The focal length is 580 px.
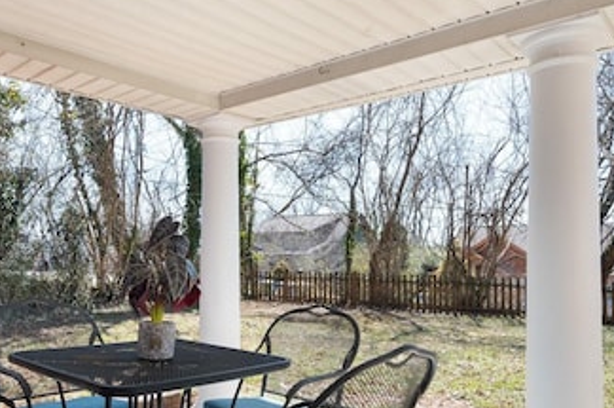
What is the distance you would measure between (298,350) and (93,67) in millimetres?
2034

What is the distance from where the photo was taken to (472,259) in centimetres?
877

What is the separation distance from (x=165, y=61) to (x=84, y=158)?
478cm

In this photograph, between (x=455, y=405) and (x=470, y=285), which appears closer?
(x=455, y=405)

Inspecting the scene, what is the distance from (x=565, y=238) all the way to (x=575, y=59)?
0.80m

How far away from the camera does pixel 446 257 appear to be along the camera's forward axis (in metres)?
8.90

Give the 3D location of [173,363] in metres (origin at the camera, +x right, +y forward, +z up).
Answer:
(-0.55, 2.29, -0.65)

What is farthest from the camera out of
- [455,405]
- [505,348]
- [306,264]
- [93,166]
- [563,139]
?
[306,264]

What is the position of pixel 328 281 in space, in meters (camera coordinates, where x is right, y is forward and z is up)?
(0.32, 9.05, -1.24)

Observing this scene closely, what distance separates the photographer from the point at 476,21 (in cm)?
283

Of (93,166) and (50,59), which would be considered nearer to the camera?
(50,59)

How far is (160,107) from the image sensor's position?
4095 mm

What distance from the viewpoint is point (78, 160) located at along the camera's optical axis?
756 cm

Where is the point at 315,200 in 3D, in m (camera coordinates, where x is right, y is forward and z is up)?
(0.12, 9.91, 0.04)

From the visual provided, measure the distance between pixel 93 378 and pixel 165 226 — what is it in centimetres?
663

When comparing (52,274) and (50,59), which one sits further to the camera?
(52,274)

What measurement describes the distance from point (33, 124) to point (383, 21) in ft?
18.8

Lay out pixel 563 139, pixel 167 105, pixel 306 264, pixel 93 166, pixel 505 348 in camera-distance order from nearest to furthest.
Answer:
pixel 563 139 < pixel 167 105 < pixel 505 348 < pixel 93 166 < pixel 306 264

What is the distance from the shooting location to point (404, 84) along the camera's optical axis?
11.7 ft

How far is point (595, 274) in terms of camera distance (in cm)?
265

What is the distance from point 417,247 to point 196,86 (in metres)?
6.03

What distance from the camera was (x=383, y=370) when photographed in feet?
5.48

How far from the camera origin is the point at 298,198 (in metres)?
10.0
